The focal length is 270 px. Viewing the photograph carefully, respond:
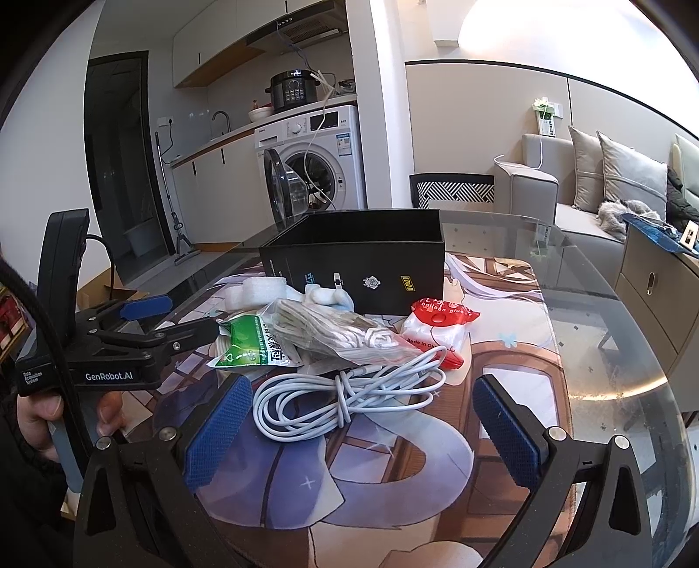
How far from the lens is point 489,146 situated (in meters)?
1.282

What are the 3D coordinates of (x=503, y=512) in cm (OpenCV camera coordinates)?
(7.3, 10.9, 9.2)

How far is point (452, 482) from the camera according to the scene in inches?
4.56

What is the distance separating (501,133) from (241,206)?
1761 millimetres

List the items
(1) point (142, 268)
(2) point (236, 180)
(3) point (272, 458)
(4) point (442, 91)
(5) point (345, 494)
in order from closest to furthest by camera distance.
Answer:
(5) point (345, 494)
(3) point (272, 458)
(4) point (442, 91)
(2) point (236, 180)
(1) point (142, 268)

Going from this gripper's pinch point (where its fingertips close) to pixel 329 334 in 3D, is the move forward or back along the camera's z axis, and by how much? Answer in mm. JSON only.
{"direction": "forward", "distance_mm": 27}

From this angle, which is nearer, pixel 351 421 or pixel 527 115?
pixel 351 421

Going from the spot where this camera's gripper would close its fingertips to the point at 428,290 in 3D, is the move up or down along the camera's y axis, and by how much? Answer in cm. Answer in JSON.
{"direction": "up", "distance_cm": 4.7}

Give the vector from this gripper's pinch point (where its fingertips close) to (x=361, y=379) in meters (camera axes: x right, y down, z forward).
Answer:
(-0.002, 0.009, 0.025)

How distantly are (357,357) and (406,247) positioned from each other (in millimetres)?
108

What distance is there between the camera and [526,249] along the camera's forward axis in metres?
0.387

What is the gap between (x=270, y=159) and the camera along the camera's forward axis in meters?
1.008

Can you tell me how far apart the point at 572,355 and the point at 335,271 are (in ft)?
0.750

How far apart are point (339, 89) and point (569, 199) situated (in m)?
1.399

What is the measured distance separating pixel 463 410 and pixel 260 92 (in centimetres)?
241.1

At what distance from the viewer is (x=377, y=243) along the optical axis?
0.719 ft

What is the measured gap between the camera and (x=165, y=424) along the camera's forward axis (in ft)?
0.513

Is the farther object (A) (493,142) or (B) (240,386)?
(A) (493,142)

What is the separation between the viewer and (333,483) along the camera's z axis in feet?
0.408

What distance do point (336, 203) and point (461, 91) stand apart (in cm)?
106.1

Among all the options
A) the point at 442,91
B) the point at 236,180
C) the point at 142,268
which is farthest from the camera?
the point at 142,268

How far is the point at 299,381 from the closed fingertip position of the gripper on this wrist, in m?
0.054

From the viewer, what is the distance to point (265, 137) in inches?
46.77

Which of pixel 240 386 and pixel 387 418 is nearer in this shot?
pixel 240 386

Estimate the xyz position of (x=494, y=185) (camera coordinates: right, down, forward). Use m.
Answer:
(0.786, -0.702, 1.354)

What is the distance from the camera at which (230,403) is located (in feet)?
0.280

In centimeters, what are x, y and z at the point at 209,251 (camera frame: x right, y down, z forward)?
(-134.3, -44.5, 203.5)
